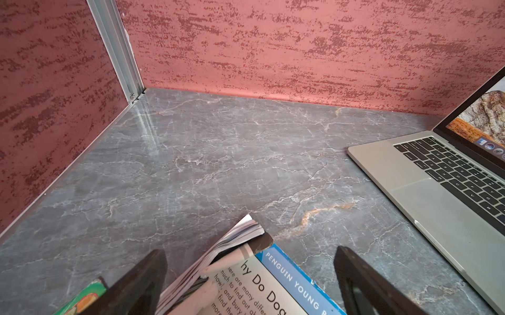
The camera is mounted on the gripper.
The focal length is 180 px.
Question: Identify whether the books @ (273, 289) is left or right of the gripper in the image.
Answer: Right, no doubt.

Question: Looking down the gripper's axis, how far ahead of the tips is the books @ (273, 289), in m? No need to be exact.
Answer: About 0.03 m, forward only.

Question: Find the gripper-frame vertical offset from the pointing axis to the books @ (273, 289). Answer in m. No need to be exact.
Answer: Go 0.08 m down.

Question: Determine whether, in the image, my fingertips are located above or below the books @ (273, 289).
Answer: The fingertips appear above the books @ (273, 289) in the image.

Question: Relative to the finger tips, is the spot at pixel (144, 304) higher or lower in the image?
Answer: The spot at pixel (144, 304) is lower in the image.

